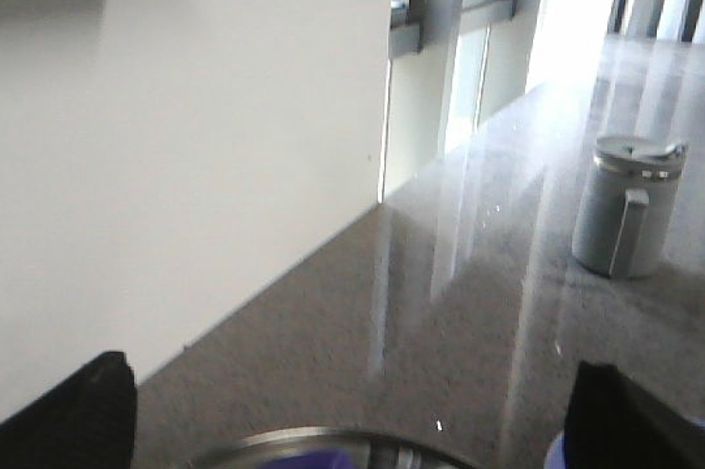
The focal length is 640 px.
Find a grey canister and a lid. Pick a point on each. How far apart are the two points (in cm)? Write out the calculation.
Grey canister: pixel (624, 213), depth: about 61.0 cm
Lid: pixel (648, 159), depth: about 61.8 cm
Difference across the image: about 5.7 cm
Depth difference = 61.8 - 61.0 = 0.8 cm
Total distance = sqrt(difference across the image^2 + depth difference^2) = sqrt(5.7^2 + 0.8^2) = 5.8 cm
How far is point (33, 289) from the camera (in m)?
0.370
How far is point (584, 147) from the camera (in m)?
1.023
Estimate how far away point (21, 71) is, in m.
0.331
